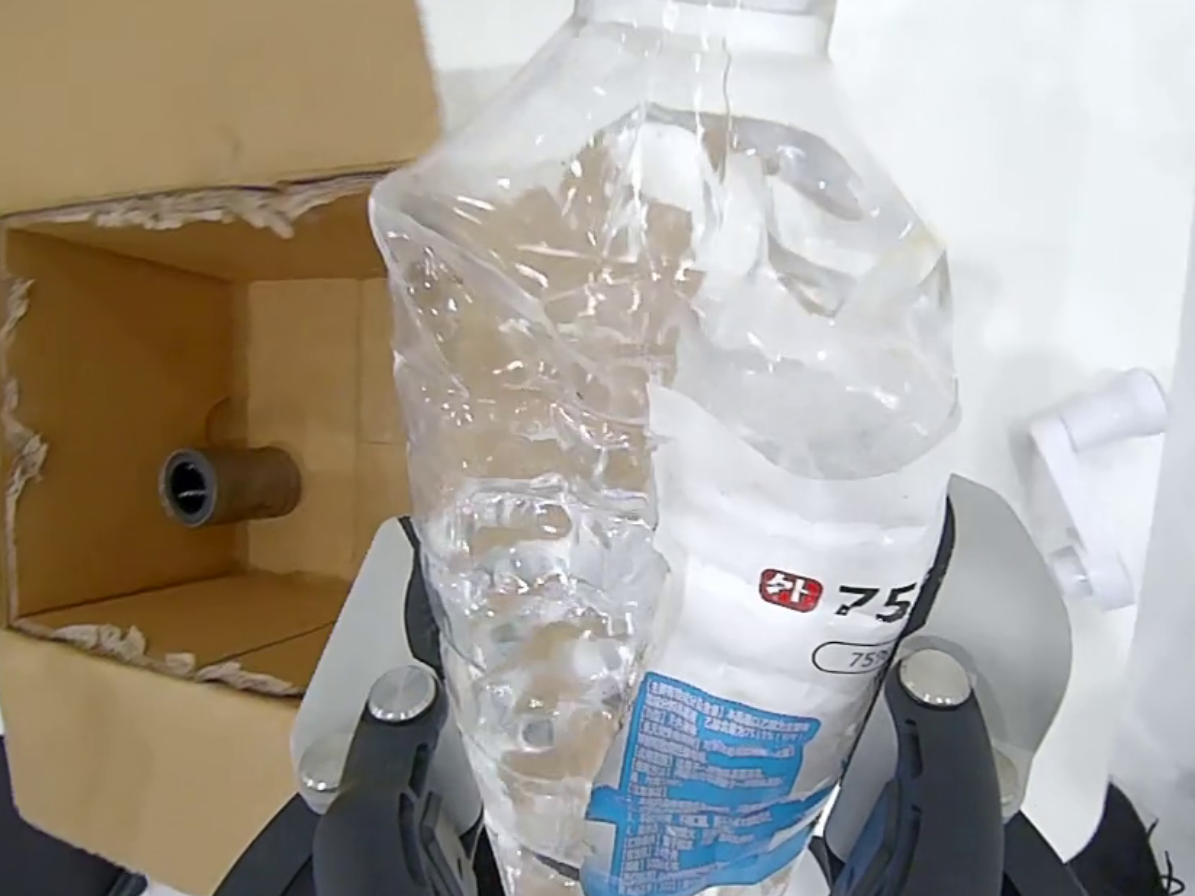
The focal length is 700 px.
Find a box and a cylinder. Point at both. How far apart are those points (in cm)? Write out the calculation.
Box: pixel (124, 35), depth ~ 26.6 cm
Cylinder: pixel (228, 481), depth ~ 43.3 cm
Difference in the image plane ~ 18.5 cm
Depth difference = 43.3 - 26.6 = 16.7 cm
Total distance = sqrt(difference in the image plane**2 + depth difference**2) = sqrt(18.5**2 + 16.7**2) = 24.9 cm
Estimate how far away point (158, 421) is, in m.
0.430
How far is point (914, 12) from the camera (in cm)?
35.1
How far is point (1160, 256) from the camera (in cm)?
33.0
